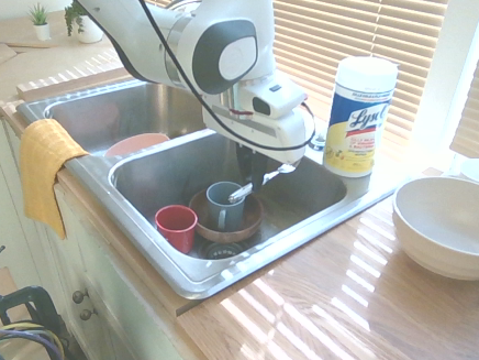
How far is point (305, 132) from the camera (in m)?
0.620
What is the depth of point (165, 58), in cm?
52.4
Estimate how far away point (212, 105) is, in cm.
70.8
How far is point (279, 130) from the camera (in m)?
0.599
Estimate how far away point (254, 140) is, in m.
0.665
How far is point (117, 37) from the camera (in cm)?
54.3
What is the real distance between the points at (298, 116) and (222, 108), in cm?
13.8
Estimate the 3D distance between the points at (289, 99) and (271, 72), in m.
0.050
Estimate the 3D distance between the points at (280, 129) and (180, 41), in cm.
18.3
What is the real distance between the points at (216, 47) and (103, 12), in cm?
13.9
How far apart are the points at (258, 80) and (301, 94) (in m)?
0.063
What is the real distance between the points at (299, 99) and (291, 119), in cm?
2.9
